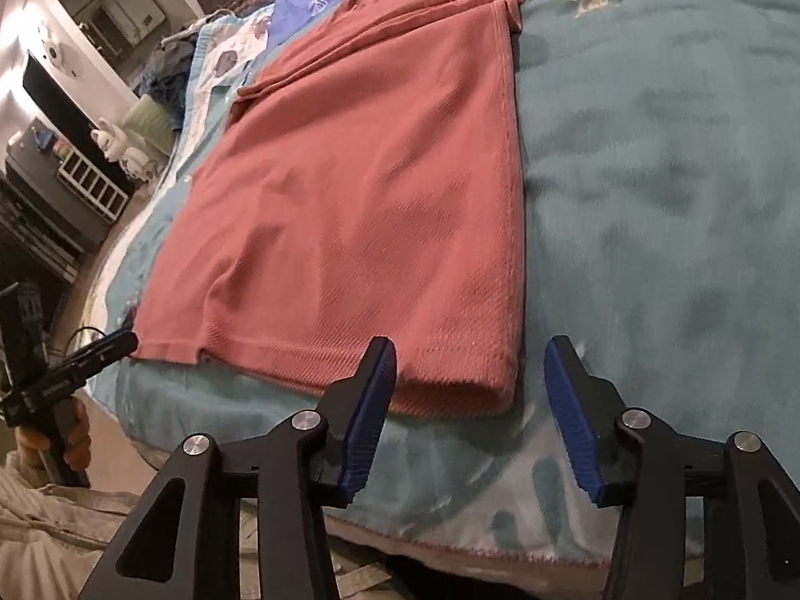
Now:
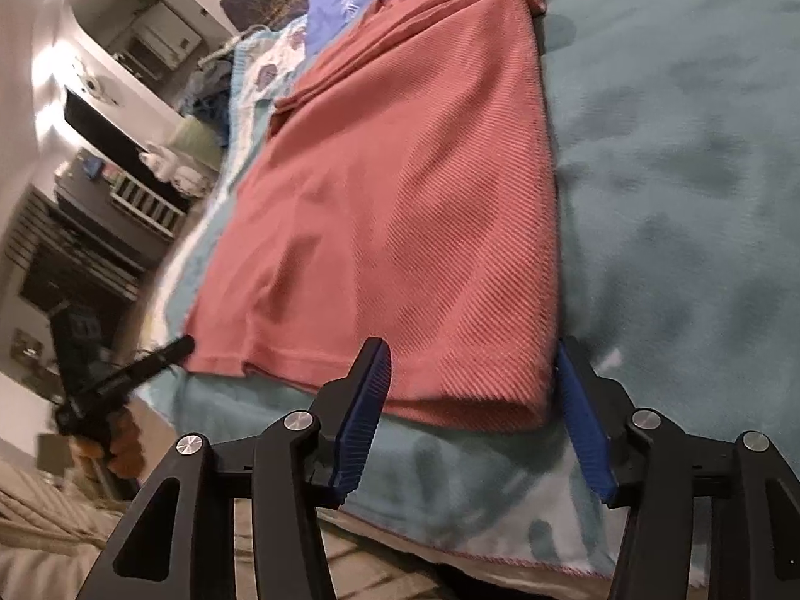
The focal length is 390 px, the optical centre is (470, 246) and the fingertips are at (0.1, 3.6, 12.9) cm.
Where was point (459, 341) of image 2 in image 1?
[428, 331]
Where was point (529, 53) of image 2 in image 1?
[505, 69]
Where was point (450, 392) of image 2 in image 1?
[417, 380]
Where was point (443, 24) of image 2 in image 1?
[421, 31]
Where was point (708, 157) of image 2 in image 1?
[668, 179]
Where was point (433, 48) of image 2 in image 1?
[410, 53]
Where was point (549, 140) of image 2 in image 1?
[520, 152]
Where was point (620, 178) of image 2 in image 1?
[585, 191]
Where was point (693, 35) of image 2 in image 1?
[662, 68]
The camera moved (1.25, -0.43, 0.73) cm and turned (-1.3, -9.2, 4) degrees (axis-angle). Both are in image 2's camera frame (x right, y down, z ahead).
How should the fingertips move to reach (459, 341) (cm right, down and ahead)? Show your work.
Same point in image 1: (428, 331)
Lens distortion: small
Corrected for the turn = (428, 331) rotated by (1.3, 9.2, -4) degrees = (496, 322)
Shift in x = 496 − 459 = 37 px
Pixels from centre = 496 − 470 = 26 px
Depth = (focal length × move right − pixels from centre × move ahead) ÷ shift = (390 × 1.25 − 26 × 0.73) ÷ 37 = (487.5 − 18.98) ÷ 37 = 468.52 ÷ 37 = 12.7 cm
Right of the camera = (x − centre x) × depth ÷ focal length = (459 − 470) × 12.7 ÷ 390 = -0.4 cm
Down from the camera = (y − centre y) × depth ÷ focal length = (341 − 246) × 12.7 ÷ 390 = 3.1 cm
From the fingertips = (right, down, depth) − fingertips = (-0.4, 3.1, 12.7) − (0.1, 3.6, 12.9) = (-0.5, -0.5, -0.2) cm
Between the fingers? yes
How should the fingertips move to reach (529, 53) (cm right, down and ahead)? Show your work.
Same point in image 1: (505, 69)
Lens distortion: too large to triangulate
Depth by eye ≈ 17.4 cm
Right of the camera ≈ 2.9 cm
Down from the camera ≈ -9.5 cm
From the fingertips = (right, down, depth) − fingertips = (2.9, -9.5, 17.4) − (0.1, 3.6, 12.9) = (2.8, -13.1, 4.5) cm
Between the fingers? no
